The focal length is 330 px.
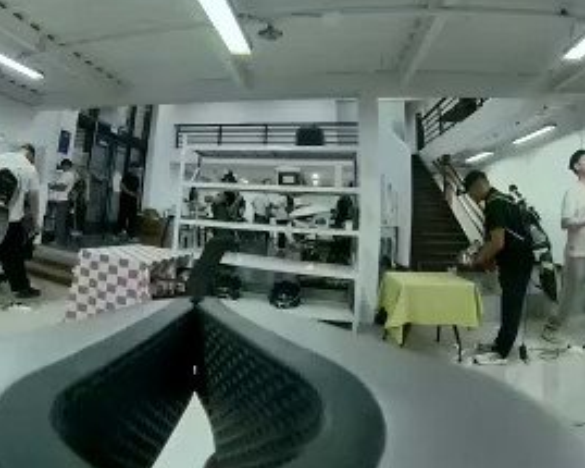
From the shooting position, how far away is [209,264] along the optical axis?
95.45 inches

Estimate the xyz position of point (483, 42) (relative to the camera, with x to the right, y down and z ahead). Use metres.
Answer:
(2.132, -1.834, 3.012)

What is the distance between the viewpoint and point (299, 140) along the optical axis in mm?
3584

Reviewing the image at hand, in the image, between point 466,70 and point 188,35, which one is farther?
point 466,70

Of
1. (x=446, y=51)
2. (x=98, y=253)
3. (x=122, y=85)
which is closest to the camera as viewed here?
(x=98, y=253)

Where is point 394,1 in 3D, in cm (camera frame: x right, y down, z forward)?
(97.9, -187.5, 237.7)

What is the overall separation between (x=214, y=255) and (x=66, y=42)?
9.931ft

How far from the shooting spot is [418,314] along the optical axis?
2.767 metres

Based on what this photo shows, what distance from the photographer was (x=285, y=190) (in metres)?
3.482

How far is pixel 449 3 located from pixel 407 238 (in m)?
4.305

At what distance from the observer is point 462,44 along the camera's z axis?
121.42 inches

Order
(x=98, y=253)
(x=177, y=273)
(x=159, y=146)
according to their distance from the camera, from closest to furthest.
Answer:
1. (x=98, y=253)
2. (x=177, y=273)
3. (x=159, y=146)

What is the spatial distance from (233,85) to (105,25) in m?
1.945

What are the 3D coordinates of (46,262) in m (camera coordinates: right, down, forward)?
(-3.361, 0.582, 3.874)

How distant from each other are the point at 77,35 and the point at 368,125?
3573 millimetres

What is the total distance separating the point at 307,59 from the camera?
3.501 meters

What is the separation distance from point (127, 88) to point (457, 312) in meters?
4.903

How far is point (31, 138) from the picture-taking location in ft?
13.874

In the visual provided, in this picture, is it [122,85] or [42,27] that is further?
[122,85]

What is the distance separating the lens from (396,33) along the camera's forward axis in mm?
2917

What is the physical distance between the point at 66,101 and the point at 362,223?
15.863 ft

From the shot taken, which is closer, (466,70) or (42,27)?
(42,27)

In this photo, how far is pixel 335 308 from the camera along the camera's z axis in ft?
12.503
